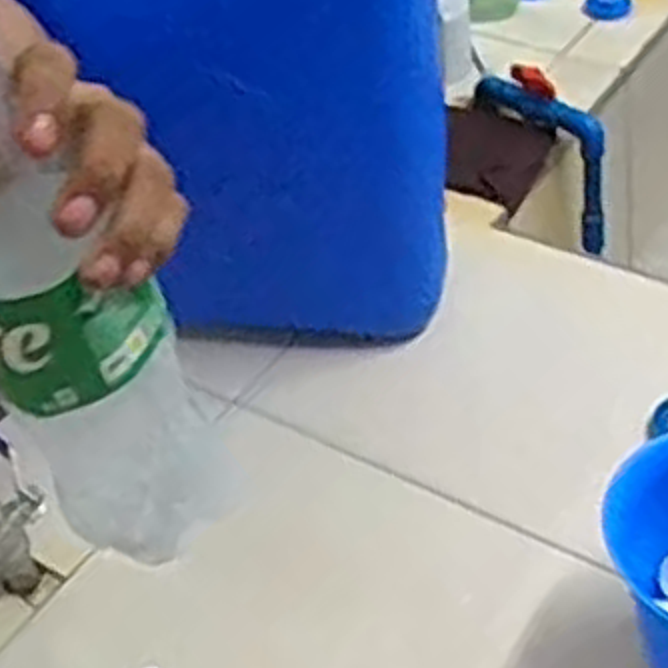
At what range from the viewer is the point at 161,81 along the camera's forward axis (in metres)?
0.859

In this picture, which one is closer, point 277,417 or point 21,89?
point 21,89

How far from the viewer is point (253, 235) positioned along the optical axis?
94.0 cm

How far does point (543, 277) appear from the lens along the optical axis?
1040 millimetres

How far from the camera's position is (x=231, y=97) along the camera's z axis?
2.869ft

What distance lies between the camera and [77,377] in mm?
485

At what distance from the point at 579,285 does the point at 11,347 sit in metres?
0.663

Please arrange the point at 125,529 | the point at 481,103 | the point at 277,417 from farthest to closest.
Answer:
the point at 481,103 → the point at 277,417 → the point at 125,529

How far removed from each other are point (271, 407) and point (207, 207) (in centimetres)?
17.6

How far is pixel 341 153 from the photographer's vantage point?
923 mm

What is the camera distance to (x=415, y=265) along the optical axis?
993 mm

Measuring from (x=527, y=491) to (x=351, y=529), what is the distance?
18.8 cm

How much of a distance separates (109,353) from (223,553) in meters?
0.467

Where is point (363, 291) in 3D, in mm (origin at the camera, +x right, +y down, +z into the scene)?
(24, -36, 985)

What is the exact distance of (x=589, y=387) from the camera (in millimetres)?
1052

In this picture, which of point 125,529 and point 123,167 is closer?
point 123,167

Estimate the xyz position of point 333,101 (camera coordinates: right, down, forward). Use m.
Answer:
(-0.001, -0.181, 0.900)

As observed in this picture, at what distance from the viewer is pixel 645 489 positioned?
2.468 feet

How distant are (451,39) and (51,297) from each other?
90.7 centimetres

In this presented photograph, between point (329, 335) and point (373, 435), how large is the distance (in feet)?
0.303

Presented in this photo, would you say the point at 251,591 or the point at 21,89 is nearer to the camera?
the point at 21,89

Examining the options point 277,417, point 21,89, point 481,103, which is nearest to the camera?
point 21,89

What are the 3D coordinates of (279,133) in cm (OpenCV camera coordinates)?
(-4.3, -15.6, 90.4)
